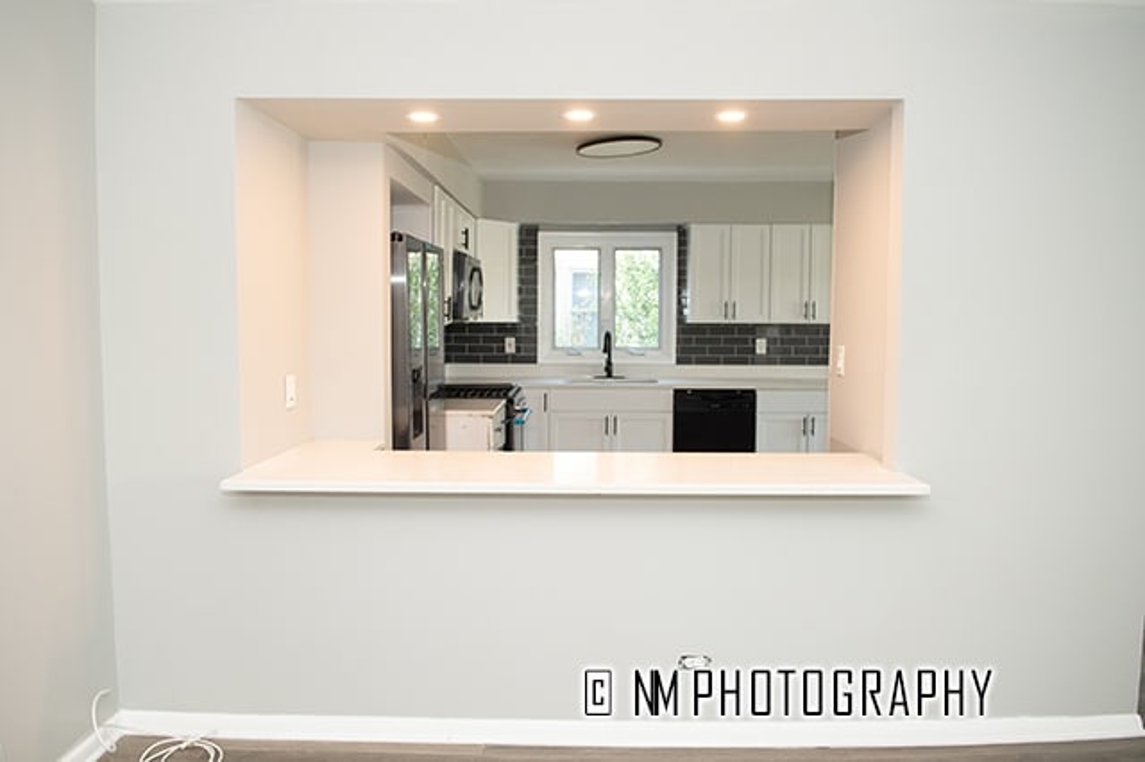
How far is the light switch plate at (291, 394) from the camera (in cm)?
297.7
